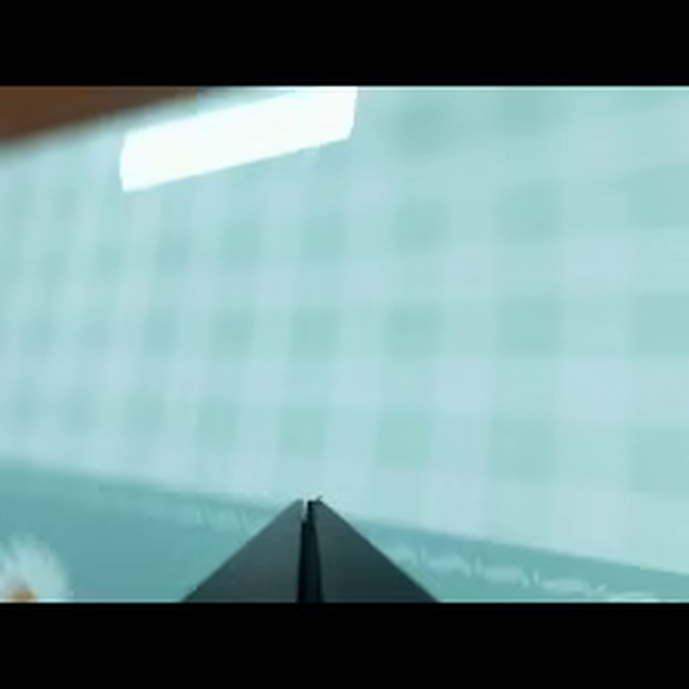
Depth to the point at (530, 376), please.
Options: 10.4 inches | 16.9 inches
16.9 inches
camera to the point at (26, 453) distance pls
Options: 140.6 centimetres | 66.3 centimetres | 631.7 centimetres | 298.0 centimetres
66.3 centimetres
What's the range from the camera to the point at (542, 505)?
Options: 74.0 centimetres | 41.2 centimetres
41.2 centimetres
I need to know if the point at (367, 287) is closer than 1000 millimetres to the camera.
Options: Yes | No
Yes
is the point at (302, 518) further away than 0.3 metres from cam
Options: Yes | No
No
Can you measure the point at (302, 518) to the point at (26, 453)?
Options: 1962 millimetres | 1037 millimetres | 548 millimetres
548 millimetres
